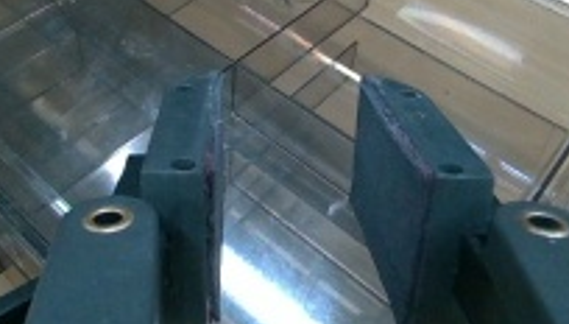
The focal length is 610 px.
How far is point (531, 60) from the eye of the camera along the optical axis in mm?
170

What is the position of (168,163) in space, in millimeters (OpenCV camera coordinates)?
(-14, 0, 74)

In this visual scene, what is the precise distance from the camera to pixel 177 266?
76 millimetres

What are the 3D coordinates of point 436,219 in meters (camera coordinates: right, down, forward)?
(0.018, 0.007, 0.076)

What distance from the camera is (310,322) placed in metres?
0.20

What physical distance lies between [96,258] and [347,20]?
0.14m

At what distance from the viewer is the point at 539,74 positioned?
0.17 meters

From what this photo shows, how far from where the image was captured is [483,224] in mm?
76

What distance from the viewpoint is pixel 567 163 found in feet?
0.40

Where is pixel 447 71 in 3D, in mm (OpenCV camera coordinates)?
(50, -28, 189)

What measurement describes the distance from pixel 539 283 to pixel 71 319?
45mm

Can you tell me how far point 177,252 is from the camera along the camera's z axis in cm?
7.6

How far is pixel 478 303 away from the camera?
0.245 ft

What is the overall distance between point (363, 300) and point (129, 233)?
5.72 inches

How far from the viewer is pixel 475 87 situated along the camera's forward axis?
186 millimetres

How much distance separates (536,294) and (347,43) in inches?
5.87
